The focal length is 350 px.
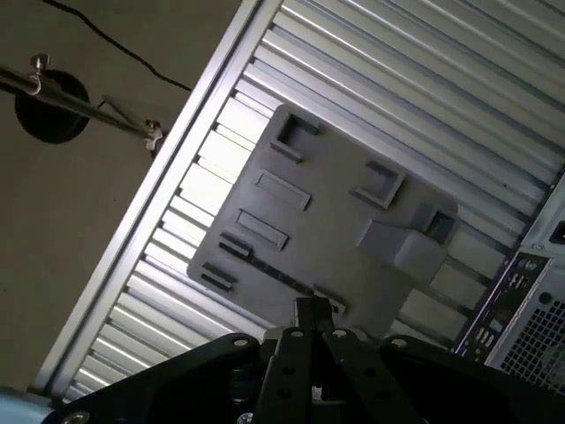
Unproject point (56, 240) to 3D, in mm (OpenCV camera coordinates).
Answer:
(-755, 83, 1149)

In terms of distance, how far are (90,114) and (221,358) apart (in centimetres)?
58.9

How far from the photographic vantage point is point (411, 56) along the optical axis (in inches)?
14.21

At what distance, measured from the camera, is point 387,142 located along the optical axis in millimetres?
366

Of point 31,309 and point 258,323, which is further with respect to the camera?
point 31,309

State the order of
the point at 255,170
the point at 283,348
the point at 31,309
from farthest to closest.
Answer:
the point at 31,309, the point at 255,170, the point at 283,348

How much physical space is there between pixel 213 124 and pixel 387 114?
7.23 inches

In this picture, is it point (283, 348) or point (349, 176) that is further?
point (349, 176)

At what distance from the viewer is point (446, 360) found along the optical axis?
9.8 centimetres

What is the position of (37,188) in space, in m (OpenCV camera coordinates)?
(-0.813, -0.090, 1.143)

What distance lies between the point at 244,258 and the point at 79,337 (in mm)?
207

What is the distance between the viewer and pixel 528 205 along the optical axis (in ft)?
1.206

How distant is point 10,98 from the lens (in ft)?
3.709

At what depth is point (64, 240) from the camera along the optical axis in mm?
1148

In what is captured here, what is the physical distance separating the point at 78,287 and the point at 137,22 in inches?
35.23

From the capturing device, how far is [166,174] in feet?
1.217

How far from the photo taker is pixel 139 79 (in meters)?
1.136
